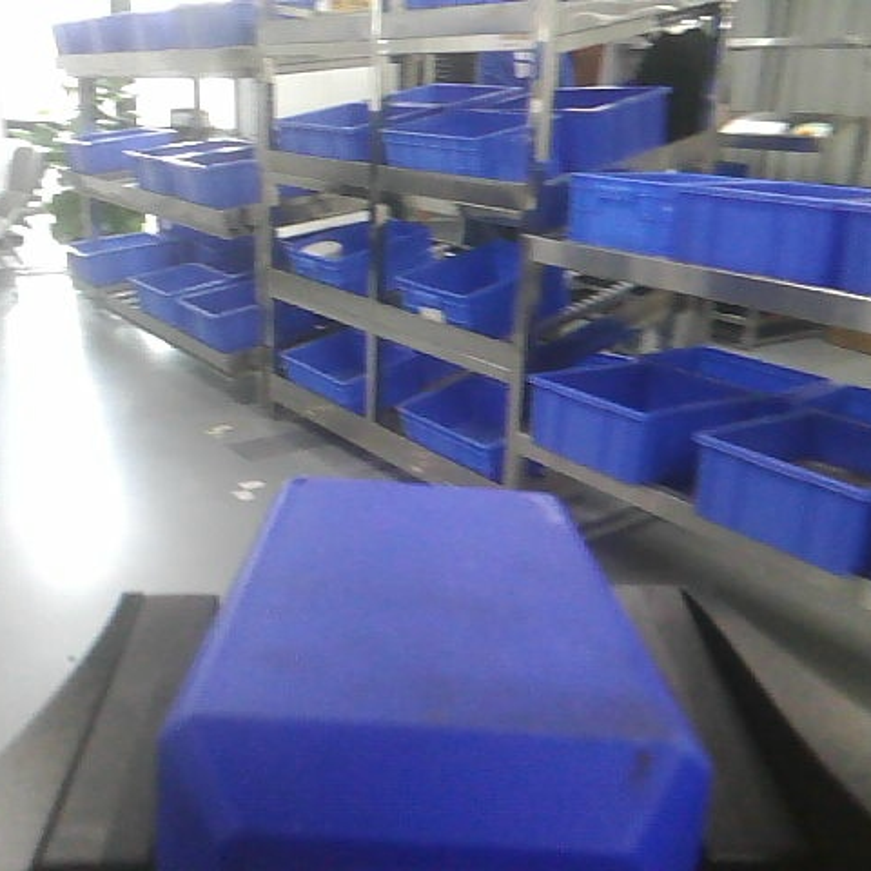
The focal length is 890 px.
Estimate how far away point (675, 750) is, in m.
0.069
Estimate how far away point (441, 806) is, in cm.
6.8
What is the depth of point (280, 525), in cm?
10.5
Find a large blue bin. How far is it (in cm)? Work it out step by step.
Pixel: (425, 688)
Opposite edges: (187, 675), (661, 675)
Size in pixels = 661 - 187 = 474 px
True size ≈ 4.2 cm
Distance = focal length × true size / size in pixels = 890 × 4.2 / 474 = 7.9 cm
